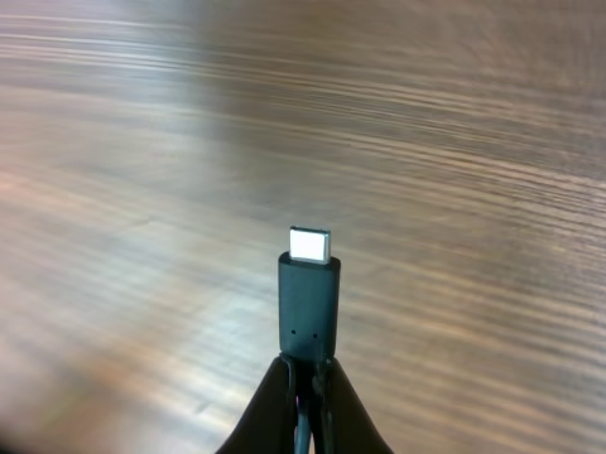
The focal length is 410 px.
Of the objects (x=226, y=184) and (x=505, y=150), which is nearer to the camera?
(x=505, y=150)

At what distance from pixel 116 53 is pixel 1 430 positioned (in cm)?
30.0

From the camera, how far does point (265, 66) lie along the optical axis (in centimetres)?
16.7

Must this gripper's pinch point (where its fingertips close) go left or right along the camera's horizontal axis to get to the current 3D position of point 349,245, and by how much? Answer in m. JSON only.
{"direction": "right", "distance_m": 0.019}

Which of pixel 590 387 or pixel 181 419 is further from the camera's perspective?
pixel 181 419

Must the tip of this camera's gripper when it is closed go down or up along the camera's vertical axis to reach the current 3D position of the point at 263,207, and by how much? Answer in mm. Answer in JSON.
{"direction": "up", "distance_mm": 43}

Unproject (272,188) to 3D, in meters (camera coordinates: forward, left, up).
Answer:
(0.180, 0.014, 0.017)

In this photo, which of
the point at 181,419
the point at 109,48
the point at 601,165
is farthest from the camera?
the point at 181,419

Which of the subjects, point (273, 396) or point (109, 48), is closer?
point (273, 396)

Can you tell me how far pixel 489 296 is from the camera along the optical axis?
0.527ft

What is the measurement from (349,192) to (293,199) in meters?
0.025

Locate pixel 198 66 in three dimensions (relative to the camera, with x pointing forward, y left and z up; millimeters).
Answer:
(177, 45, 70)

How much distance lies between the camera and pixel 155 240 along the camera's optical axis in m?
0.210

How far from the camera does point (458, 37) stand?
141 millimetres

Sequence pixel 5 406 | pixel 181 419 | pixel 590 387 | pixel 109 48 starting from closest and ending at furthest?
pixel 590 387 < pixel 109 48 < pixel 181 419 < pixel 5 406

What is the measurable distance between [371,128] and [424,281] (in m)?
0.066

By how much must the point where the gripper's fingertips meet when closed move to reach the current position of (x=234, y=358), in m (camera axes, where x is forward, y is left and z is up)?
(0.118, 0.036, -0.034)

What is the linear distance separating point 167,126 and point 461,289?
148 mm

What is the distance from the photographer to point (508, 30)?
0.445 feet

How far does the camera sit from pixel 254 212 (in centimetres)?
18.6

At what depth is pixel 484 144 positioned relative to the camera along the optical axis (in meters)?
0.147

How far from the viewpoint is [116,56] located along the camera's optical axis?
190mm

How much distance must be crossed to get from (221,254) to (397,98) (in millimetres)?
107

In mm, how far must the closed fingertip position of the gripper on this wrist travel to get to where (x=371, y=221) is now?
87

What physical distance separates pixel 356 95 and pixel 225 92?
0.058 m

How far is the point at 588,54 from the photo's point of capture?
13.0cm

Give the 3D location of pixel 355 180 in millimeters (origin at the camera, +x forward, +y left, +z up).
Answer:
(167, -21, 19)
